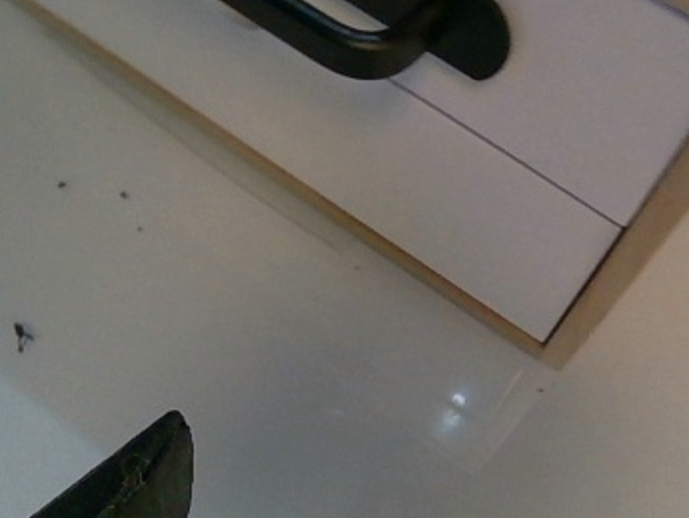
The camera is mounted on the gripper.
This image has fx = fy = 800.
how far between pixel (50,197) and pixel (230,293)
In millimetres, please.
95 mm
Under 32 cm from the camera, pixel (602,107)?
yes
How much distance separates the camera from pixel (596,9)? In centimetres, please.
18.8 cm
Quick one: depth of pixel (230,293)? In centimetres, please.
36.3 cm
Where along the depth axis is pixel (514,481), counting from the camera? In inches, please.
13.0 in
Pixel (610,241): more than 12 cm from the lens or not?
yes
